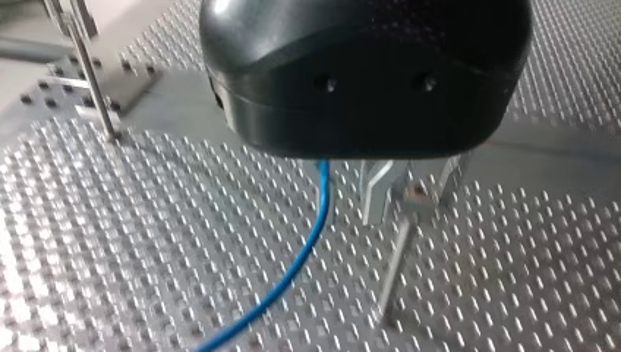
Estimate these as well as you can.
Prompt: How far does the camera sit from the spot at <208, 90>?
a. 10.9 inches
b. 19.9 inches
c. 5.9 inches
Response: b

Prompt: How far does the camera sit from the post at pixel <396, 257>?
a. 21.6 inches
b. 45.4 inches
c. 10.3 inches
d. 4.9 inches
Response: c

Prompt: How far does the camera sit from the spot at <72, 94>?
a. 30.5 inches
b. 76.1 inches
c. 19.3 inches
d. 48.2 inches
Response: c

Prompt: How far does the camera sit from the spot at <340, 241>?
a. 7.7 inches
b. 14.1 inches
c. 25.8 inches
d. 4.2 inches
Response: b

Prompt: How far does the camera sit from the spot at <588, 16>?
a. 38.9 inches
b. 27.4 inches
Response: b

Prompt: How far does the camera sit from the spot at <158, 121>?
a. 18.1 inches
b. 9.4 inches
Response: a

